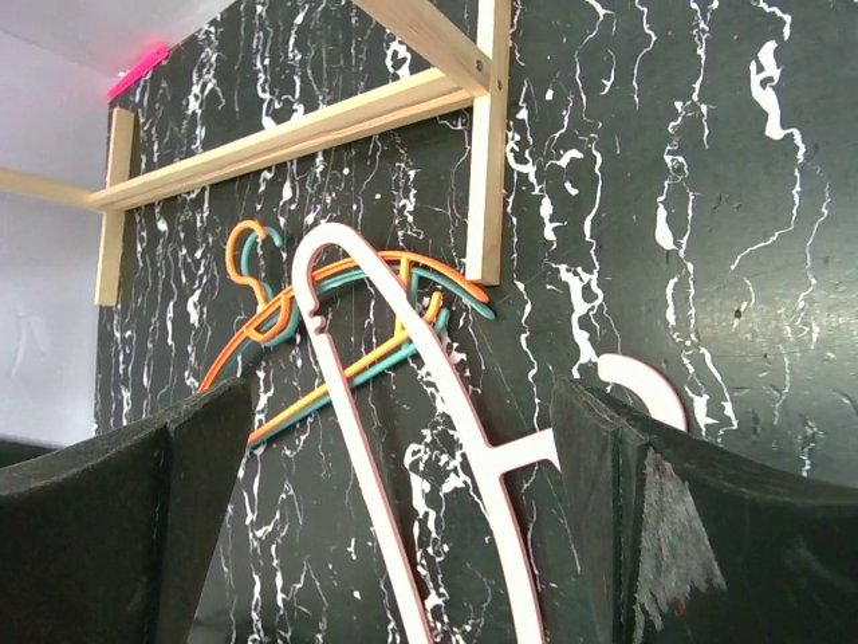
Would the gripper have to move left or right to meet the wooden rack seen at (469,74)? To center on the wooden rack seen at (469,74), the arm must translate right.
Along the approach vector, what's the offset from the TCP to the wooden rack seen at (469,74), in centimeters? Along the tool axis, the wooden rack seen at (469,74) sits beyond the tool tip by 25 cm.
